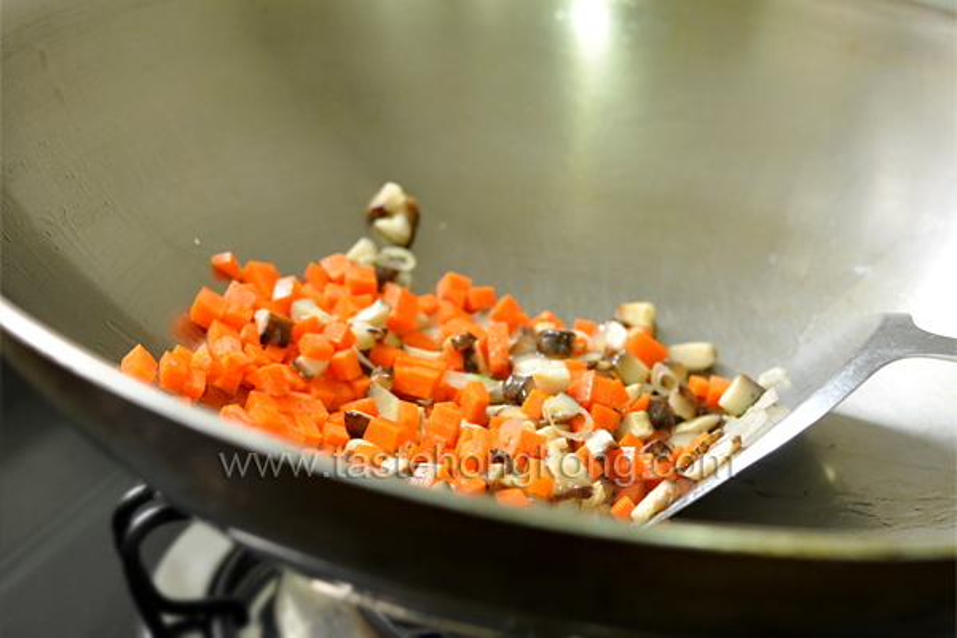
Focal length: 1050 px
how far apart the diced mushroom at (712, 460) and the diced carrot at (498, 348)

approx. 7.4 centimetres

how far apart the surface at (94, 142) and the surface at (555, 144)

approx. 14.0 centimetres

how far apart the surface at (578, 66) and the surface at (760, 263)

approx. 8.5 centimetres

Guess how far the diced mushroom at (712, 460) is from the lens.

approx. 27.3 centimetres

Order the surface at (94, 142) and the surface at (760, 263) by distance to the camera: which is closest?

the surface at (94, 142)

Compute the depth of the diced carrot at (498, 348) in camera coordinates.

approx. 31.5 centimetres

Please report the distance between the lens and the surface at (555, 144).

approx. 34.0 centimetres

